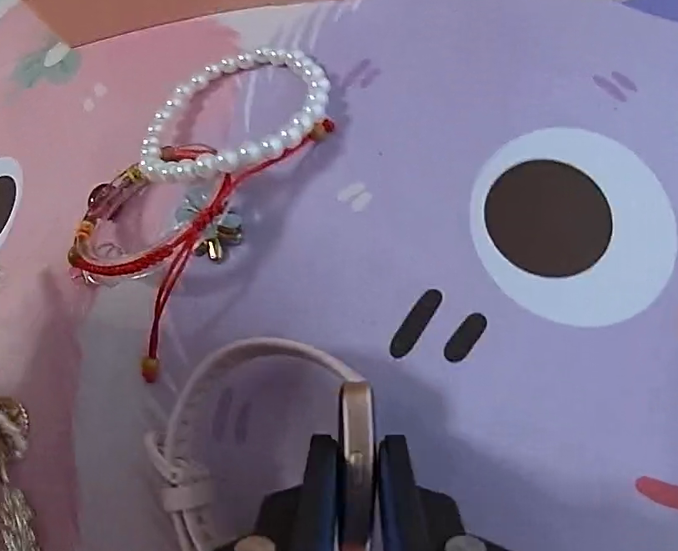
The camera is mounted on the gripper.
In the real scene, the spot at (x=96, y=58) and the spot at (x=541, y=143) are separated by 22.1 centimetres, point to point.
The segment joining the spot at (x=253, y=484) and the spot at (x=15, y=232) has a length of 16.1 centimetres.
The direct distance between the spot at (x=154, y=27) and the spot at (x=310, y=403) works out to 20.4 centimetres.
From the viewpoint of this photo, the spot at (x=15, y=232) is 20.1 centimetres away.
